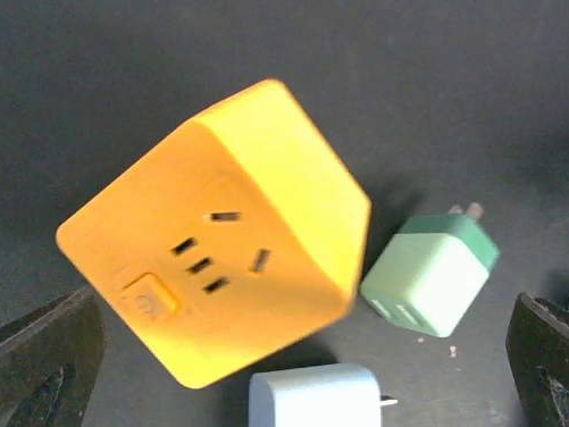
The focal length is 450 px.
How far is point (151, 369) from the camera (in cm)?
15.7
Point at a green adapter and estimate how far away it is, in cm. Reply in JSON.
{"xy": [433, 268], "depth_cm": 16.9}
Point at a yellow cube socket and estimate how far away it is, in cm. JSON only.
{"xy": [224, 245], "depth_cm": 10.4}
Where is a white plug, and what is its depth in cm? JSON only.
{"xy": [334, 399], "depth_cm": 15.6}
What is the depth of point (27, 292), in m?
0.145
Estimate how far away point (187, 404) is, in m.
0.160
